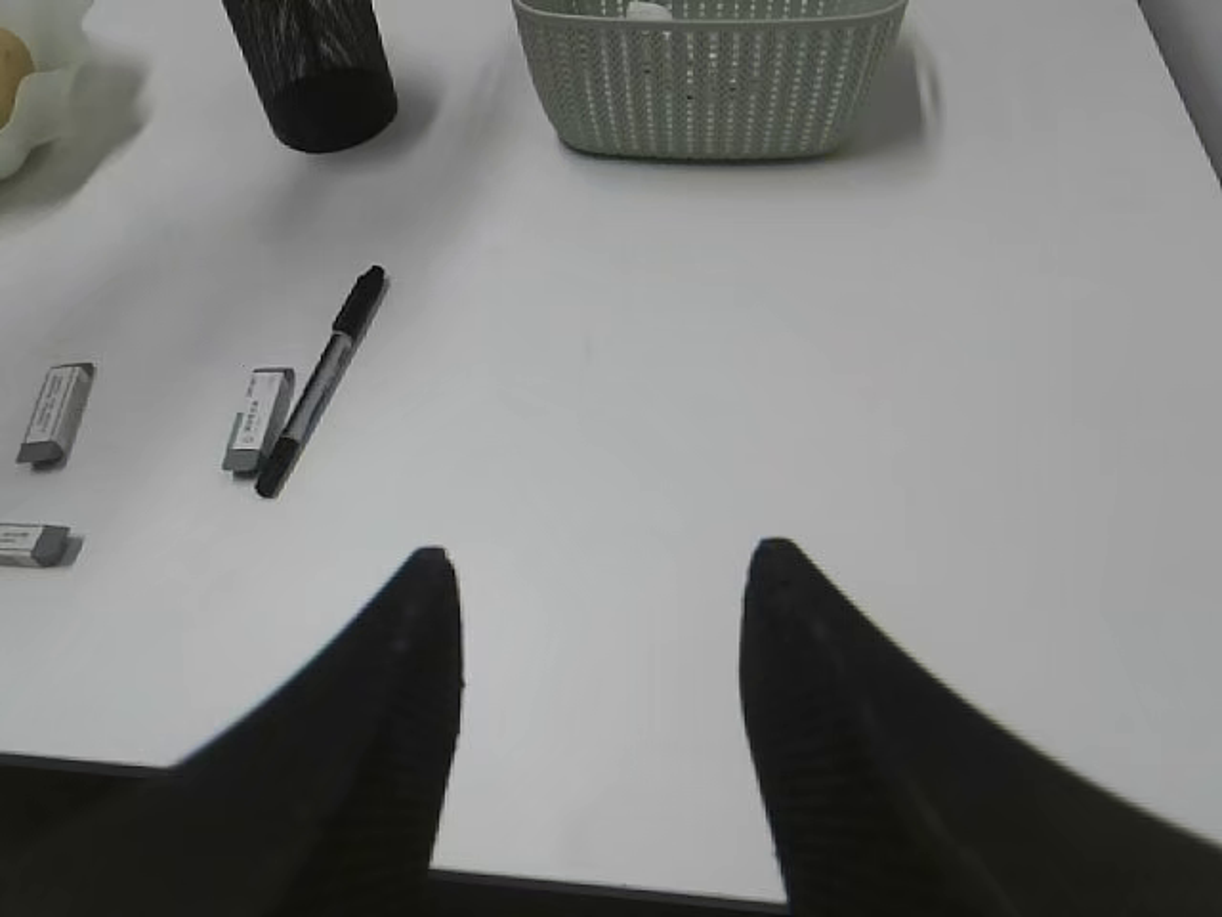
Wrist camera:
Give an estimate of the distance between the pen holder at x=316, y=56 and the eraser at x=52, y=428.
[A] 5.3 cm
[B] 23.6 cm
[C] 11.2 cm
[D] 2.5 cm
B
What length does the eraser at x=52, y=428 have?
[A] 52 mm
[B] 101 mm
A
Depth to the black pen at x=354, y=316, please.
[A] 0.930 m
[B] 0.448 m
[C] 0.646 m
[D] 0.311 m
B
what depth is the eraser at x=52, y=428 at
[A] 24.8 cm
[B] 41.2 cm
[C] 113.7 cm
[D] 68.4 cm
B
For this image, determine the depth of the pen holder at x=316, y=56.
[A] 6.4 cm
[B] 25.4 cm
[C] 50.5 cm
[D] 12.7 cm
C
